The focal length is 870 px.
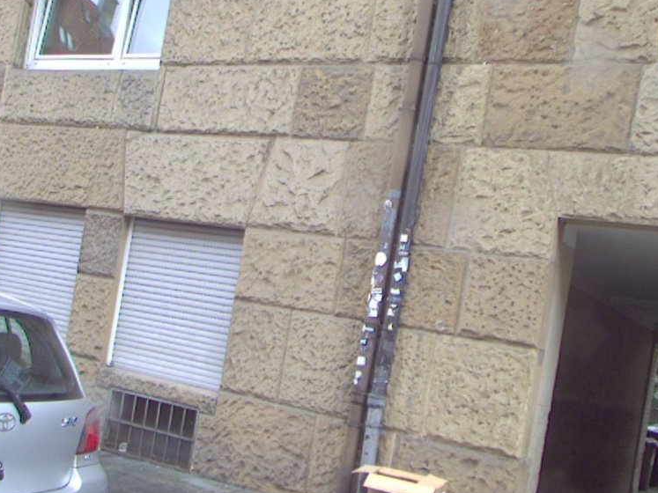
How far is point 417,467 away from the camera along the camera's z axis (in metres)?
6.46

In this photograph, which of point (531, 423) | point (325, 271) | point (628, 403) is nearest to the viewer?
point (531, 423)

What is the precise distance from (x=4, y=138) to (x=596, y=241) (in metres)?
6.03

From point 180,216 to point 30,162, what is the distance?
2117 millimetres

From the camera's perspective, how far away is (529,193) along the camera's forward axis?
6424 mm

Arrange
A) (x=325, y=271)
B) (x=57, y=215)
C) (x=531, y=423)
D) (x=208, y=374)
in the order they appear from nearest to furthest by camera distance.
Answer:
1. (x=531, y=423)
2. (x=325, y=271)
3. (x=208, y=374)
4. (x=57, y=215)

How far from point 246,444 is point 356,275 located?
5.53ft

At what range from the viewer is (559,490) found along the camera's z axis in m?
9.90

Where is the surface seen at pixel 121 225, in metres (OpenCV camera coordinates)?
(-1.98, -0.19, 8.25)

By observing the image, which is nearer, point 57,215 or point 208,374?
point 208,374

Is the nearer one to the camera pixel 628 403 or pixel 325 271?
pixel 325 271

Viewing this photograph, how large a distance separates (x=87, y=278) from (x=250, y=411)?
2.27m

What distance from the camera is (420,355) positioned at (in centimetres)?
659

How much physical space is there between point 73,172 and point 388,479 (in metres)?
4.42

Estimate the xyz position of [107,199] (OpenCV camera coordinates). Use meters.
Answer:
(-2.13, -0.43, 8.33)

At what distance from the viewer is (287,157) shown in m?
7.46

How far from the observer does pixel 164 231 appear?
8.13 m

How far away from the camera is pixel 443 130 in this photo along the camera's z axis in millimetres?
6826

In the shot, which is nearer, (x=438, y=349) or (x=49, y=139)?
(x=438, y=349)

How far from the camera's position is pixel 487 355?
637 centimetres

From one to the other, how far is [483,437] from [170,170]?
3.70 meters

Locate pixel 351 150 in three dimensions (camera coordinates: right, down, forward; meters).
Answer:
(0.17, -0.75, 7.17)

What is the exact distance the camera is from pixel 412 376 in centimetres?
662
